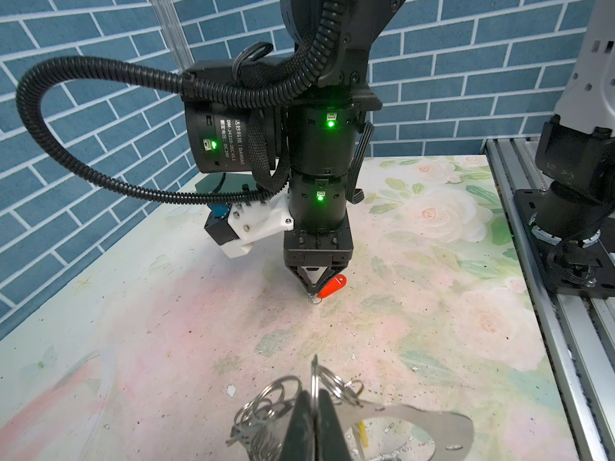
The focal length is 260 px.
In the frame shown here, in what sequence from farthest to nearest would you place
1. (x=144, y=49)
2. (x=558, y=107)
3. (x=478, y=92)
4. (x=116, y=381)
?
(x=144, y=49), (x=478, y=92), (x=116, y=381), (x=558, y=107)

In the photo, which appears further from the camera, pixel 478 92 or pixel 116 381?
pixel 478 92

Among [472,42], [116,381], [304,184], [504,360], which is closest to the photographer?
[304,184]

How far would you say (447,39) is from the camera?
51.7cm

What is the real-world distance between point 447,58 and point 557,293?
45.2 cm

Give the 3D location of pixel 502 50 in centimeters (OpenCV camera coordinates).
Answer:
(36.0, -30.8, 50.0)

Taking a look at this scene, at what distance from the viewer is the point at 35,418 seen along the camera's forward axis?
0.287 meters

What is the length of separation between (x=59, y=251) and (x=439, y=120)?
802 mm

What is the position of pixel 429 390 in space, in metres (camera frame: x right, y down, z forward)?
(0.119, 0.145, 0.237)

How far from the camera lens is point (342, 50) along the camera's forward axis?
0.151 meters

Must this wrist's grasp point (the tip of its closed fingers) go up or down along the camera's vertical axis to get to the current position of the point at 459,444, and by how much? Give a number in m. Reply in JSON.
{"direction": "down", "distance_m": 0.109}

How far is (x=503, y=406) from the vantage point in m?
0.218

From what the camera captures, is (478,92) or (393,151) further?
(393,151)

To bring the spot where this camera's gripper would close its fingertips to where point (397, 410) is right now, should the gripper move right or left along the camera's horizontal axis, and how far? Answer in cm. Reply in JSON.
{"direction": "right", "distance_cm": 8.3}

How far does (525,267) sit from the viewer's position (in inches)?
12.79

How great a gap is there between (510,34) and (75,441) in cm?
83.9

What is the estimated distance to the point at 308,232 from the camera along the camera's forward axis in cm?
24.9

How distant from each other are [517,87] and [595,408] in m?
0.530

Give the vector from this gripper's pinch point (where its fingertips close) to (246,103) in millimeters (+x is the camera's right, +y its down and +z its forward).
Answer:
(-38, -130, 76)

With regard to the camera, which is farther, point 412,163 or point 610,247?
point 412,163

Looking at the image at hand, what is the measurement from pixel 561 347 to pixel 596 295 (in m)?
0.079

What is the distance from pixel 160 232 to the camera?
1.788 ft

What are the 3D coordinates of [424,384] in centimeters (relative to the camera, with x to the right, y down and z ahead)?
(11.5, 14.2, 24.2)

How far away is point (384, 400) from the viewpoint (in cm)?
23.8

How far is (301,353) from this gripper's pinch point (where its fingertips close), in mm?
213

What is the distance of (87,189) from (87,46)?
0.244 m

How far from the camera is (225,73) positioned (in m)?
0.168
